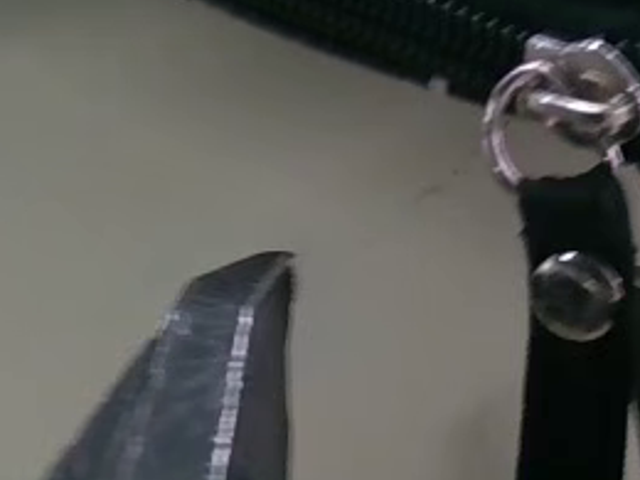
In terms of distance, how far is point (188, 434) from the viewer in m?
0.066

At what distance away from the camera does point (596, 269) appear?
3.47 inches

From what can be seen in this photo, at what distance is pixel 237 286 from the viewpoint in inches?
3.46

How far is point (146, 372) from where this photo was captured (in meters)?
0.073

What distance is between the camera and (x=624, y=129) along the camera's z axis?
84 mm

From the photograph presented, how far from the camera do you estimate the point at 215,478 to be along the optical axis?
2.49 inches

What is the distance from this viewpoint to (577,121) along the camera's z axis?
8.4 cm

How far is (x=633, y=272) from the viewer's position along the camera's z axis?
9.0 cm

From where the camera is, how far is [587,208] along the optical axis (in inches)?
3.50
